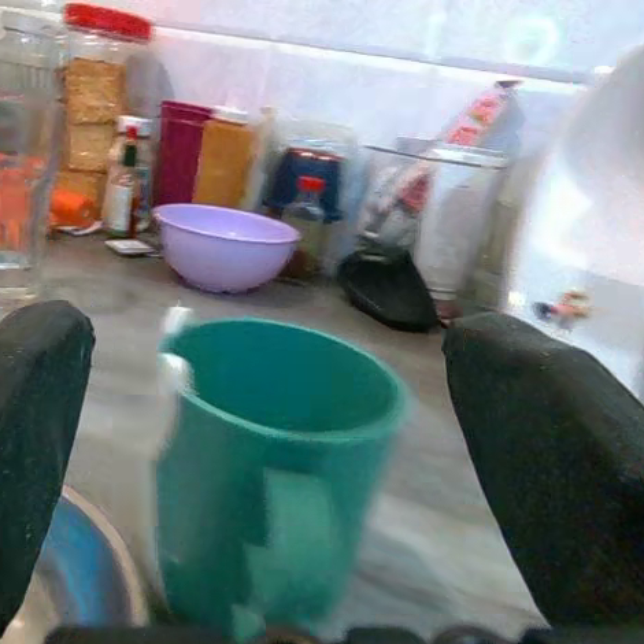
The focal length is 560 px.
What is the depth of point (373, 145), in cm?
60.9
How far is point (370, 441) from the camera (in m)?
0.155
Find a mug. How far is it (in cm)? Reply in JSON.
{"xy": [278, 478], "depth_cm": 14.6}
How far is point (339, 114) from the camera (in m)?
0.632
